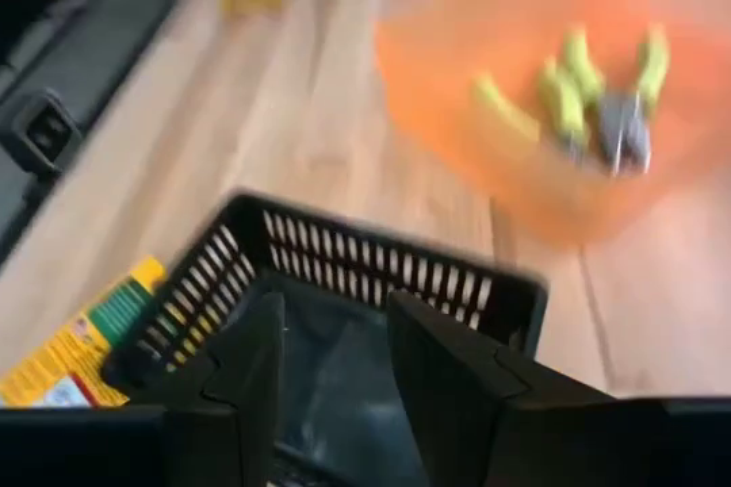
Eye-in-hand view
Operator: To reach the orange bin seen at 446,39, does the black slotted basket seen at 271,248 need to go left or right, judging by the image?
[1] left
[2] right
Robot: [2]
Operator: Determine whether a 70 cm forward translation of the gripper leaves the fingertips short of the point level with the orange bin seen at 446,39.
[1] Yes
[2] No
Robot: [2]
Operator: quick one: in the image, would the orange bin seen at 446,39 go down or up to get to the black slotted basket seen at 271,248?
[1] up
[2] down
Robot: [2]
